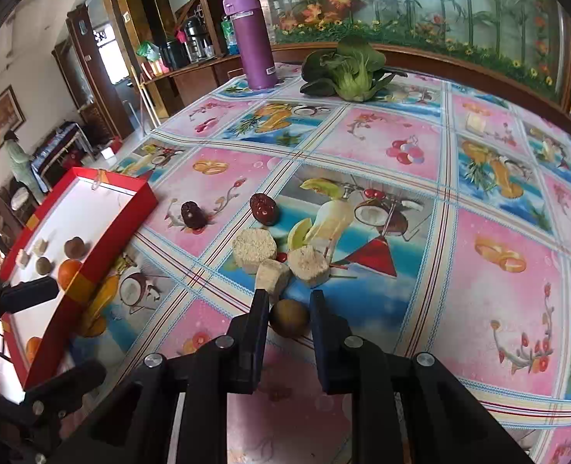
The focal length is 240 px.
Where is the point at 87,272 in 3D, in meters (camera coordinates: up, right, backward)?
(-0.035, -0.174, -0.153)

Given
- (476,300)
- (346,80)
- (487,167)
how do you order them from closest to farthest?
(476,300) < (487,167) < (346,80)

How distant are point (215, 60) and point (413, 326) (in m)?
1.573

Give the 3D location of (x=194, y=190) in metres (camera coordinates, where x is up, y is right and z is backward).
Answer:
(0.042, -0.092, -0.227)

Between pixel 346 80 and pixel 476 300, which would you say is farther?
pixel 346 80

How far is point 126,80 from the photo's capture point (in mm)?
3162

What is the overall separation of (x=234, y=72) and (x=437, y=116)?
1338mm

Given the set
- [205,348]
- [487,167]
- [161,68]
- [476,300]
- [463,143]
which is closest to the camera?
[205,348]

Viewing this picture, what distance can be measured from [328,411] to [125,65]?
260.5 cm

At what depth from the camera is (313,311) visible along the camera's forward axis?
4.03 inches

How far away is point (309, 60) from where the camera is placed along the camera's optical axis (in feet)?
0.857

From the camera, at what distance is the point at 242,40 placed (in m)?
0.340

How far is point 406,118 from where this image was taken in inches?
10.09

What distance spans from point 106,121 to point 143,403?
4071 millimetres

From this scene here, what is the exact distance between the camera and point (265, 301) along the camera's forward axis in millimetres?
110

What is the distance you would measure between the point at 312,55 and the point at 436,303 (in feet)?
1.039

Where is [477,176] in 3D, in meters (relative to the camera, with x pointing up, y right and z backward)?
(0.056, 0.190, -0.174)

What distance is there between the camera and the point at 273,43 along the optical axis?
1.048 m

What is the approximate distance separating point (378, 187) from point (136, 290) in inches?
8.43

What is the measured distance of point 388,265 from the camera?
0.461 ft

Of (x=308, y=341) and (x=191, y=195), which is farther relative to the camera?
(x=191, y=195)

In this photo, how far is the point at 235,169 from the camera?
23.4cm

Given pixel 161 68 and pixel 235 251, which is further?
pixel 161 68
